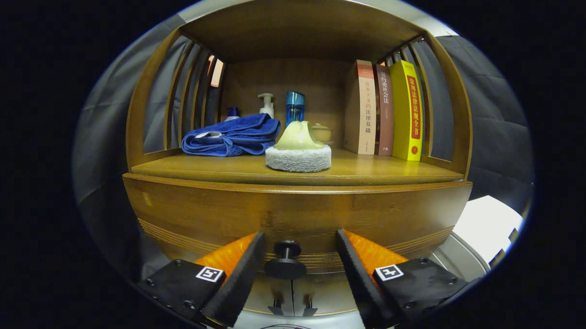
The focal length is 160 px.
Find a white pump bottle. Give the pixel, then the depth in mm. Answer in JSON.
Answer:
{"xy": [266, 104], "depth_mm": 451}

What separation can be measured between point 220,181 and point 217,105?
1.422 feet

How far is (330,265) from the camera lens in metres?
0.14

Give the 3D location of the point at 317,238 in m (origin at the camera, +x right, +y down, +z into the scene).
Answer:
(0.023, 0.081, 0.137)

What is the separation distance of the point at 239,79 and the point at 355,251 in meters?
0.60

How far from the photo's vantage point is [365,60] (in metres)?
0.40

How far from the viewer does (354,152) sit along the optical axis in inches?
14.12

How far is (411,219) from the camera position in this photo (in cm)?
13.4

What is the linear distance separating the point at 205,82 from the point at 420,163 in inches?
22.79

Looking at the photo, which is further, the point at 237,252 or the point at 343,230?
the point at 343,230

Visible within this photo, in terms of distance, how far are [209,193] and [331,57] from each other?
576mm

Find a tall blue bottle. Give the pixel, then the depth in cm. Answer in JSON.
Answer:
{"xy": [295, 107], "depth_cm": 42.2}

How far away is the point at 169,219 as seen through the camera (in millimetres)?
141

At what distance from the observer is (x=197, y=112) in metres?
0.36

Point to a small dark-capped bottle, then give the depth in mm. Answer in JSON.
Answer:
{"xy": [232, 113], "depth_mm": 452}

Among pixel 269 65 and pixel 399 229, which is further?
pixel 269 65

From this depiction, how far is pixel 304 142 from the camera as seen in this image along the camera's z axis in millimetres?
169

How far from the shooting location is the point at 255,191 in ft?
0.43

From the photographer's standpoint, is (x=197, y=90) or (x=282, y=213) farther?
(x=197, y=90)

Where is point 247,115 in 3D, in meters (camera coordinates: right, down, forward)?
(-0.152, -0.188, 0.491)
